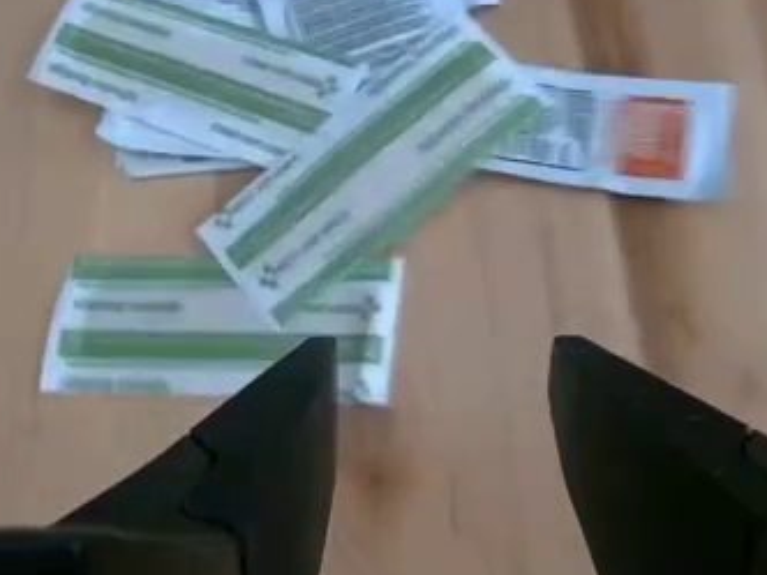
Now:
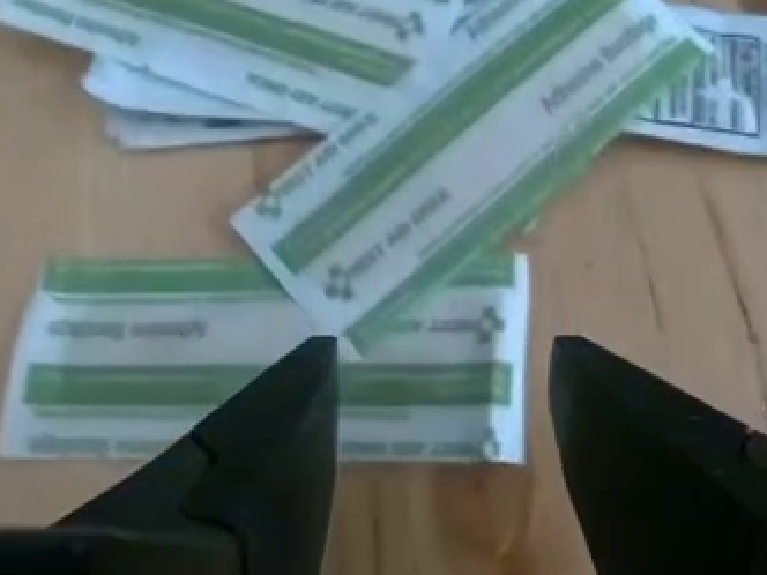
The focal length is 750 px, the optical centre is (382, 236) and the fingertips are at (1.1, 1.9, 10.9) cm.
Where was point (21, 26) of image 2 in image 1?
[55, 87]
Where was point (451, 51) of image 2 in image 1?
[356, 106]
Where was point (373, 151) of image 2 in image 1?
[296, 181]
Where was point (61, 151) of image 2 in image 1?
[83, 178]
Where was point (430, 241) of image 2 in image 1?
[333, 247]
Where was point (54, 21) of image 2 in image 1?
[77, 83]
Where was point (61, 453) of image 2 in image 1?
[81, 389]
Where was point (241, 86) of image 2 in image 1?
[207, 132]
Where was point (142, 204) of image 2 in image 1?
[138, 217]
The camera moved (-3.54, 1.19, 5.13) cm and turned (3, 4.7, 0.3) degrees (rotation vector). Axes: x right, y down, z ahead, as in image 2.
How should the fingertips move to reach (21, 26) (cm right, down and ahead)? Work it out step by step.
Same point in image 1: (55, 87)
Lens distortion: small
With the camera's turn undone = (55, 87) rotated by (-3, -4.7, -0.3) degrees = (-18, 124)
Shift in y = 124 - 26 = 98 px
Pixels from centre = 124 - 236 = -112 px
Depth = (focal length * move down - pixels from centre * move ahead) / shift = (750 * 1.19 - (-112) * 5.13) / 98 = (892.5 - (-574.56)) / 98 = 1467.06 / 98 = 15.0 cm
Right of the camera = (x - centre x) * depth / focal length = (21 - 382) * 15.0 / 750 = -7.2 cm
Down from the camera = (y - centre y) * depth / focal length = (26 - 236) * 15.0 / 750 = -4.2 cm
Offset = (right, down, depth) - fingertips = (-7.2, -4.2, 15.0) - (1.1, 1.9, 10.9) = (-8.3, -6.1, 4.1) cm
Is that point where the fingertips would close? no
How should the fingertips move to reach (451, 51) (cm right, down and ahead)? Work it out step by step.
Same point in image 1: (356, 106)
Lens distortion: small
With the camera's turn undone = (356, 106) rotated by (-3, -4.7, -0.3) degrees = (294, 146)
Shift in x = 294 - 451 = -157 px
Pixels from centre = 294 - 382 = -88 px
Depth = (focal length * move right - pixels from centre * move ahead) / shift = (750 * (-3.54) - (-88) * 5.13) / (-157) = (-2655 - (-451.44)) / (-157) = -2203.56 / (-157) = 14.0 cm
Right of the camera = (x - centre x) * depth / focal length = (451 - 382) * 14.0 / 750 = 1.3 cm
Down from the camera = (y - centre y) * depth / focal length = (51 - 236) * 14.0 / 750 = -3.5 cm
Offset = (right, down, depth) - fingertips = (1.3, -3.5, 14.0) - (1.1, 1.9, 10.9) = (0.2, -5.4, 3.1) cm
Is that point where the fingertips would close? no
